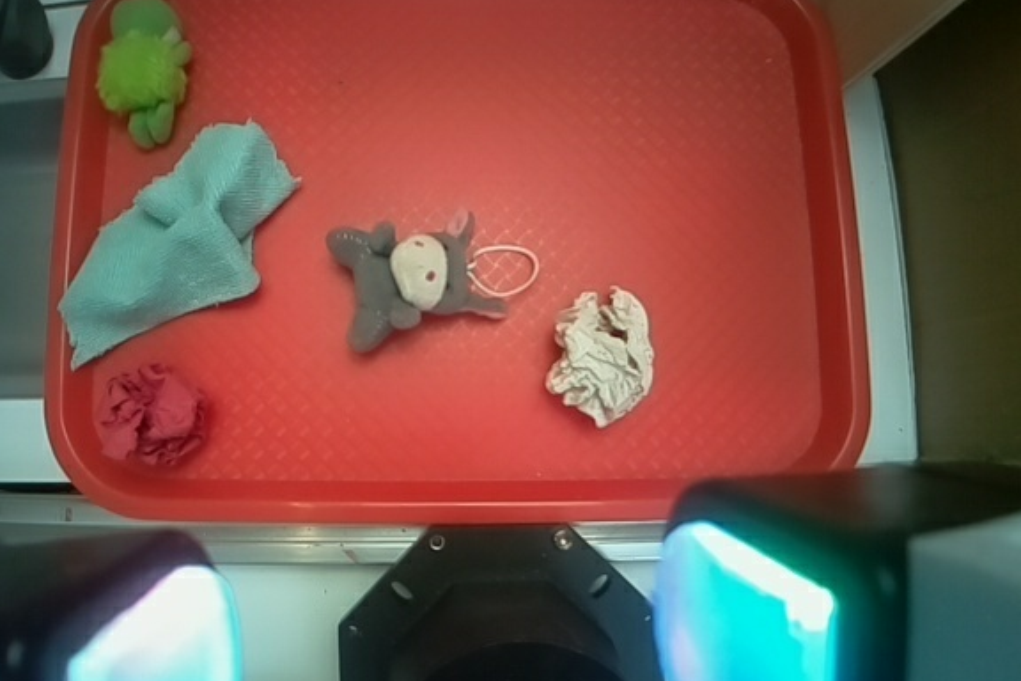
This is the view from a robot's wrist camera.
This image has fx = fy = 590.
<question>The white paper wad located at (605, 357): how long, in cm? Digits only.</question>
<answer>6.4</answer>
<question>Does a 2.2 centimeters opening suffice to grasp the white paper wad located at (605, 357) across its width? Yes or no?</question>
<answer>no</answer>
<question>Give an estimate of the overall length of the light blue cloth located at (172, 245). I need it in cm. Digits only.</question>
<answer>14.4</answer>
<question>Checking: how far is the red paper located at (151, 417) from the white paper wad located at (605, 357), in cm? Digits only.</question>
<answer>20.9</answer>
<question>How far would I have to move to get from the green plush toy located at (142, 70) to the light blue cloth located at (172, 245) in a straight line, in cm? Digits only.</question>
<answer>9.8</answer>
